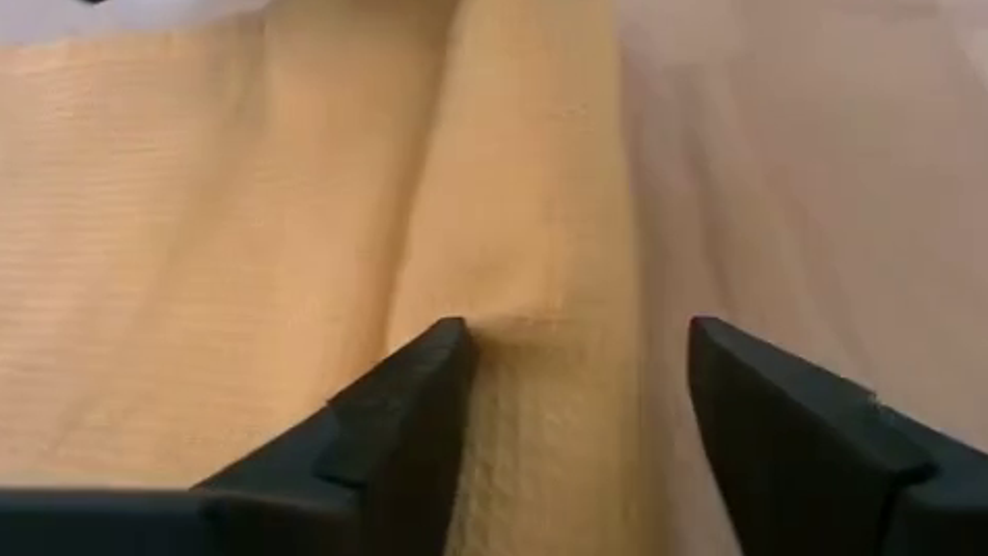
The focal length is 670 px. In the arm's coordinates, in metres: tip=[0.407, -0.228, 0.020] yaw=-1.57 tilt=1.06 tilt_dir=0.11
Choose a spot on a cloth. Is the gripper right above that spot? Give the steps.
Cloth: pixel (173, 216)
Spot straight below the gripper: (596, 439)
Error right in the picture ≈ -0.105 m
Error up in the picture ≈ 0.063 m
Picture right, in the arm's axes = (cos(yaw), sin(yaw)) = (cos(-1.57), sin(-1.57)) = (0.001, -1.000)
Picture up, in the arm's axes = (-sin(yaw), cos(yaw)) = (1.000, 0.001)
Move = error right × picture right + error up × picture up = -0.105 × (0.001, -1.000) + 0.063 × (1.000, 0.001) = (0.063, 0.105) m
Target = tip + move = (0.407, -0.228) + (0.063, 0.105) = (0.470, -0.123) m
Length of the move = √(0.063² + 0.105²) = 0.122 m
Lined up (within 0.02 m)? 0.122 ≥ 0.02, so no
